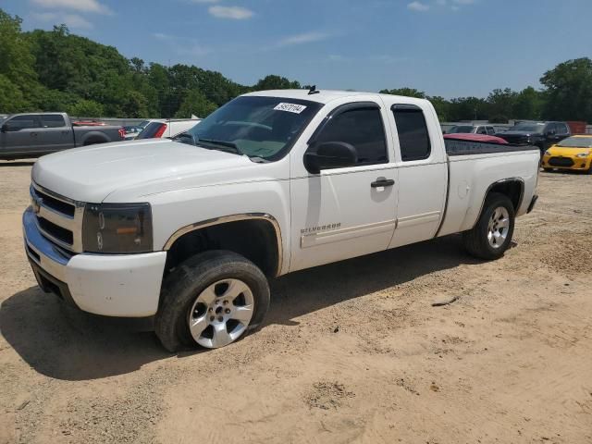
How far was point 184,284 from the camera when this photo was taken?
3.48 meters

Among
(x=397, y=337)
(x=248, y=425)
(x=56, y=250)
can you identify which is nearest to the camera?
(x=248, y=425)

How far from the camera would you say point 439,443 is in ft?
9.35

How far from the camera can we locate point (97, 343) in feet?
12.6

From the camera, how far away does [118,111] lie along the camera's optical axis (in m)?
76.6

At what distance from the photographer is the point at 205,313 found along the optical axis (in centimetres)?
369

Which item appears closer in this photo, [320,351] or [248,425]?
[248,425]

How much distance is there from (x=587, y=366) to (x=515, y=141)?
60.8 ft

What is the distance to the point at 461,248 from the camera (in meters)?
6.56

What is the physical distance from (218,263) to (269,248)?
537 millimetres

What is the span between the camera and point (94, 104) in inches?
2731

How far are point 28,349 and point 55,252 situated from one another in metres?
0.83

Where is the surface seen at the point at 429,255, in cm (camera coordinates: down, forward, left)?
(43, 649, -170)

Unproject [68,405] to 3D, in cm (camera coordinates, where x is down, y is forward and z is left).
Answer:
(111, 307, 137)

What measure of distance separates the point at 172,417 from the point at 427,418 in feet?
5.00

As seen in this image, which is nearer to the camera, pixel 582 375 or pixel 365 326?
pixel 582 375

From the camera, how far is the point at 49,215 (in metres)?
3.56

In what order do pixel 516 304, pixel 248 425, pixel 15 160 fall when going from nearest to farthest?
1. pixel 248 425
2. pixel 516 304
3. pixel 15 160

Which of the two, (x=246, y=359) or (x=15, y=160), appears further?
(x=15, y=160)

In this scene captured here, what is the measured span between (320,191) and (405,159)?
1.11 metres

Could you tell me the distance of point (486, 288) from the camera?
17.6ft

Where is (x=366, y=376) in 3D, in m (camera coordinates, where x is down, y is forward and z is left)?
(1.07, 3.51, -0.49)

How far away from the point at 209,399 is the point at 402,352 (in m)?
1.53
